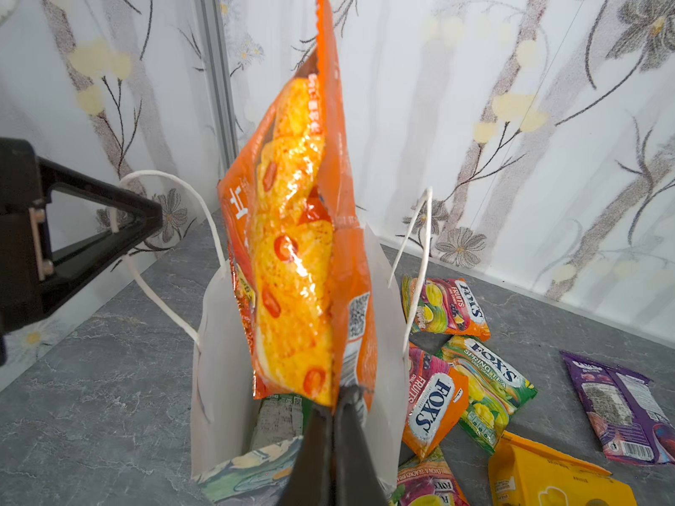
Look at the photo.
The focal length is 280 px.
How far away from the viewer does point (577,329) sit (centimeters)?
58.0
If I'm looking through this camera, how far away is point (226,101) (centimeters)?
62.8
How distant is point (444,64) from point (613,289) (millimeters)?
542
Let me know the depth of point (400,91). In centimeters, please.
51.9
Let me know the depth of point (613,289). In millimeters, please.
601
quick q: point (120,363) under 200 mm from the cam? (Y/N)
N
